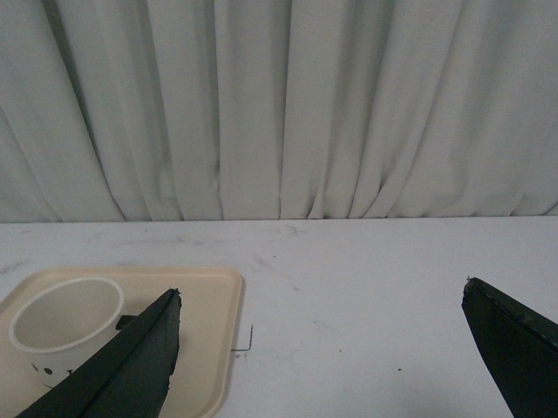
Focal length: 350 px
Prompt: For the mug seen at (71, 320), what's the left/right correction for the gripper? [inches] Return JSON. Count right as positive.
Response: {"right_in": -9.2}

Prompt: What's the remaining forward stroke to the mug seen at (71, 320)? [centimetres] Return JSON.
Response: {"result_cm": 18.8}

